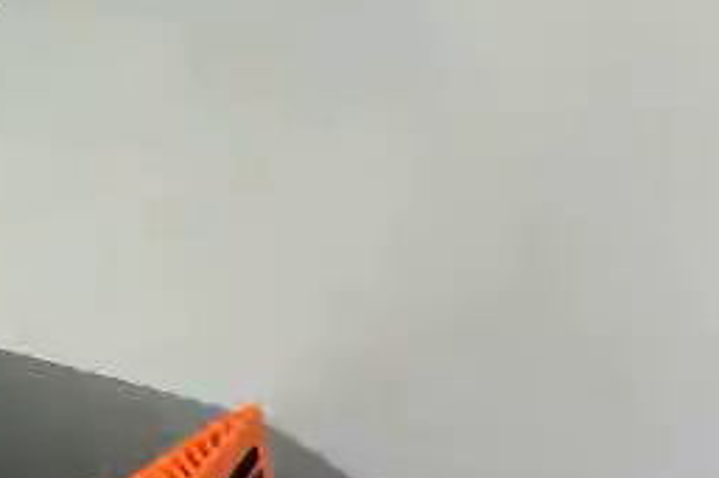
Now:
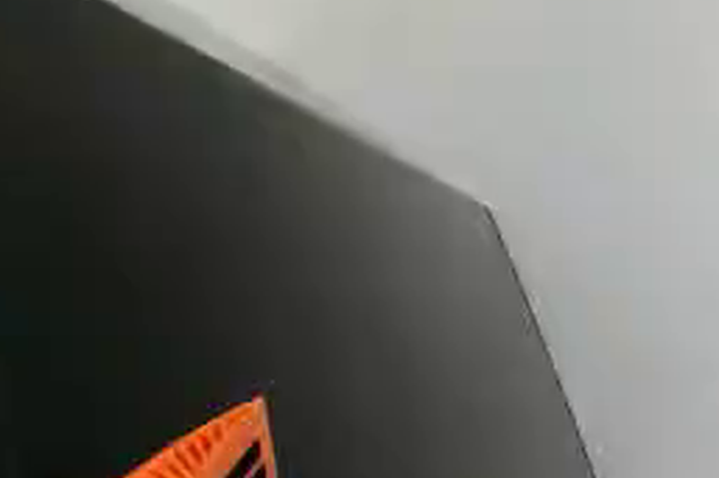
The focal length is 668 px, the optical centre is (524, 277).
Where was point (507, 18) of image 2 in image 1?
[493, 371]
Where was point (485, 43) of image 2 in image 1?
[473, 396]
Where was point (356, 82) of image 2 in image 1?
[351, 440]
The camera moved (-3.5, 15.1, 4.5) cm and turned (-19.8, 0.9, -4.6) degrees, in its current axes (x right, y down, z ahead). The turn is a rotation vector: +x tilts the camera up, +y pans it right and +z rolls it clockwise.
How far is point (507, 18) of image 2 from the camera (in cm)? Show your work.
In image 1: (493, 371)
Lens distortion: small
With the camera's turn undone = (493, 371) rotated by (19.8, -0.9, 4.6) degrees = (484, 134)
Shift in y = 134 - 18 = 116 px
Pixels from centre = 134 - 277 = -143 px
Depth = (focal length · move down - pixels from centre · move ahead) / shift = (668 · 15.1 - (-143) · 4.5) / 116 = (10086.8 - (-643.5)) / 116 = 10730.3 / 116 = 92.5 cm
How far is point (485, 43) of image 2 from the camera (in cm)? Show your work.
In image 1: (473, 396)
Lens distortion: small
With the camera's turn undone = (473, 396) rotated by (19.8, -0.9, 4.6) degrees = (462, 158)
Shift in y = 158 - 43 = 115 px
Pixels from centre = 158 - 277 = -119 px
Depth = (focal length · move down - pixels from centre · move ahead) / shift = (668 · 15.1 - (-119) · 4.5) / 115 = (10086.8 - (-535.5)) / 115 = 10622.3 / 115 = 92.4 cm
